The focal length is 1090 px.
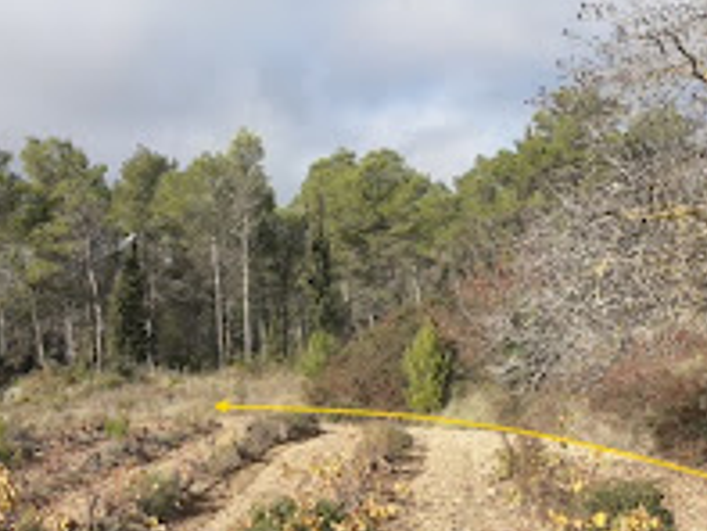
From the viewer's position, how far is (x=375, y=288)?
42.2 m

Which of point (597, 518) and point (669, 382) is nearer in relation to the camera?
point (597, 518)

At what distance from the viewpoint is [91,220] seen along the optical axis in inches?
1604

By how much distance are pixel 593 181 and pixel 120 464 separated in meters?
8.02

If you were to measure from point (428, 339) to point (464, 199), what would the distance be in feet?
52.3

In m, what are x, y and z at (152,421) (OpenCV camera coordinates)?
(-3.64, 2.86, 20.56)

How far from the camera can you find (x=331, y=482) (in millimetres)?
11735

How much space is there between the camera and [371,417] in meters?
20.8

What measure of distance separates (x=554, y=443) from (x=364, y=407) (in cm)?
820

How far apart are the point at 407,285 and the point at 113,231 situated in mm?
11427

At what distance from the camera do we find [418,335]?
20.7 metres

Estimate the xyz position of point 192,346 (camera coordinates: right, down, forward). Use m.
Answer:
(-7.44, 3.76, 52.19)

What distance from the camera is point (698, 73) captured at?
9.54 meters

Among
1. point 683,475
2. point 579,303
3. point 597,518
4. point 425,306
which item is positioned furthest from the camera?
point 425,306

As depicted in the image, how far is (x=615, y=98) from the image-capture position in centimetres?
982

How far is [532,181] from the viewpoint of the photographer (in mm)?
25327

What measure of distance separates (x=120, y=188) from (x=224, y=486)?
99.0ft

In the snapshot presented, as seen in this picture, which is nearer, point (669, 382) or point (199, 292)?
point (669, 382)

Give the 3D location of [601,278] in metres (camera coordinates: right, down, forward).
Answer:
(2.21, 0.11, 9.56)

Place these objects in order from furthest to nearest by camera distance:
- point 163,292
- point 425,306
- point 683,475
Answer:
point 163,292, point 425,306, point 683,475

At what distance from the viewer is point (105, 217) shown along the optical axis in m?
41.2

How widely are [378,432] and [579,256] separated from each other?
7129mm

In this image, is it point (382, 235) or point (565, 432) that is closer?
point (565, 432)
